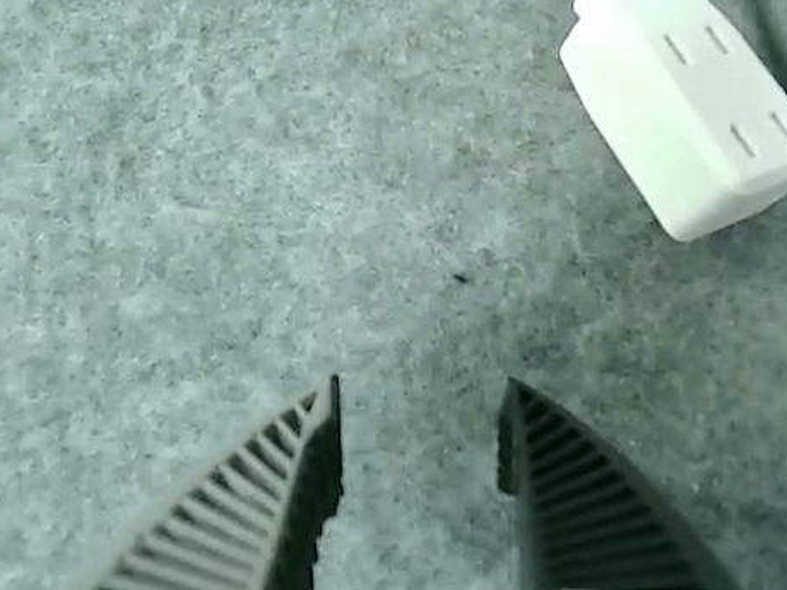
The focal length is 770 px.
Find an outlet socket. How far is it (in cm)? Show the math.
Position in the image: (693, 101)
Edges: (609, 147), (747, 44)
Span in pixels = sqrt((747 - 609)**2 + (147 - 44)**2) = 172 px
Actual span ~ 3.3 cm
Distance from the camera = focal length * actual span / span in pixels = 770 * 3.3 / 172 = 14.8 cm
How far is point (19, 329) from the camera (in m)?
0.176
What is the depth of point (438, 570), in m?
0.151
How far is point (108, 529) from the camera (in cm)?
16.2
